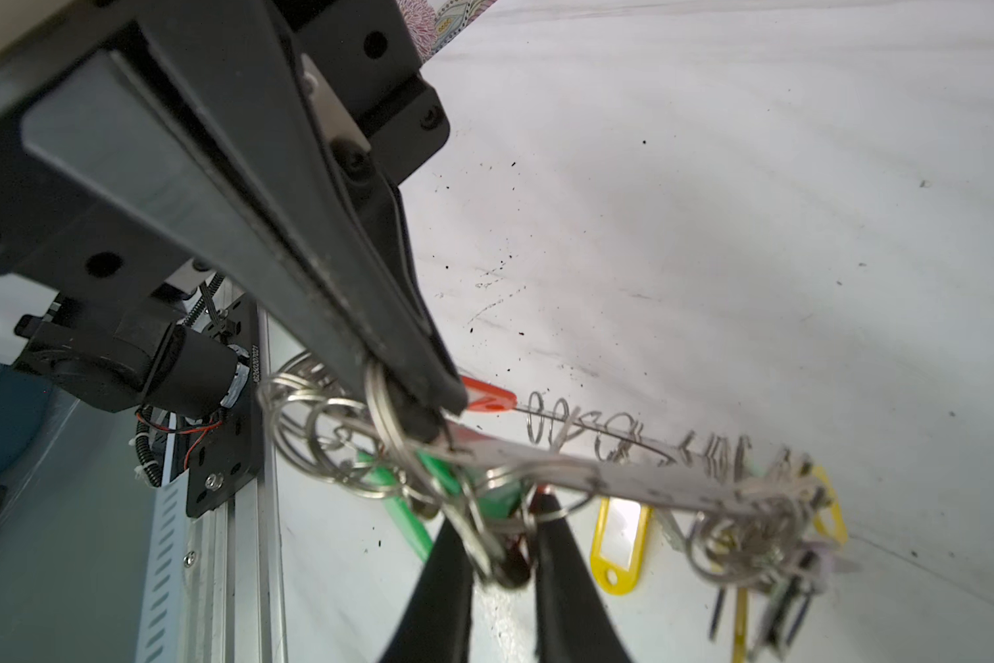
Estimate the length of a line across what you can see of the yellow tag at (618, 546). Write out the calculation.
Physical size ≈ 2.3 cm
Opposite edges: (593, 541), (643, 551)
Size in pixels = √((643 − 593)² + (551 − 541)²) = 51 px
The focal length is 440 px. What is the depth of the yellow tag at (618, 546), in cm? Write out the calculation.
Depth = focal length × physical size / size in pixels = 440 × 2.3 / 51 = 19.8 cm
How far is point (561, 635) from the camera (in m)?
0.060
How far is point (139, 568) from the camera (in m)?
0.346
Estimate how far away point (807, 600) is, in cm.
16.5
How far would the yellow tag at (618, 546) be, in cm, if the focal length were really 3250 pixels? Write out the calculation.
Depth = focal length × physical size / size in pixels = 3250 × 2.3 / 51 = 146.6 cm
